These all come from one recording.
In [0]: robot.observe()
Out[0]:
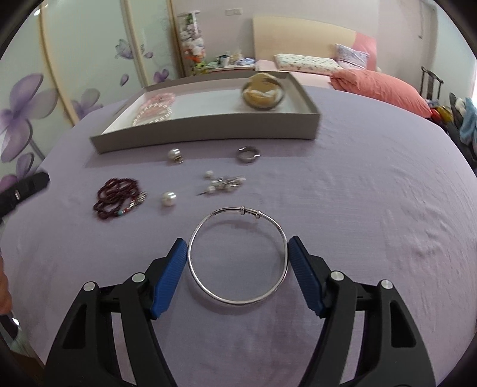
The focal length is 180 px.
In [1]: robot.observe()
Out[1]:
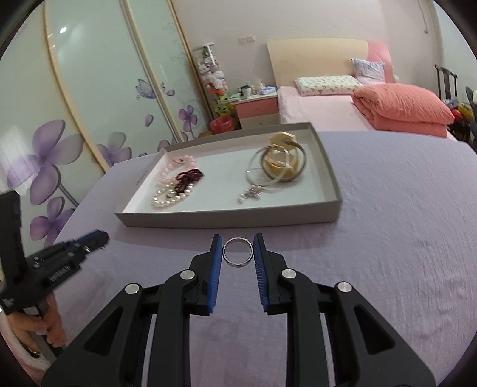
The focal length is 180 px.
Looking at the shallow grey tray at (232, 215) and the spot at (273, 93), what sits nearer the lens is the shallow grey tray at (232, 215).
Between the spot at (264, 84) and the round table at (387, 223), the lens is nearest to the round table at (387, 223).
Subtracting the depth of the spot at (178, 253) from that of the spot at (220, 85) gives 155.8 cm.
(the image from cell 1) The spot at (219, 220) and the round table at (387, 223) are 20.1 cm apart.
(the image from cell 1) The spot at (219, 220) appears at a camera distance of 20.9 cm.
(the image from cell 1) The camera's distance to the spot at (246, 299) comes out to 15.1 cm.
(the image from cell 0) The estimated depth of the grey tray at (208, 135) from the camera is 20.6 cm.
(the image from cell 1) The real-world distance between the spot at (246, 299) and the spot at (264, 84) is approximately 218.1 cm.
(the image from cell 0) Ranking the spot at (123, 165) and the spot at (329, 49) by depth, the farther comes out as the spot at (329, 49).
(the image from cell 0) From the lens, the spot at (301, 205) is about 14.6 cm away.
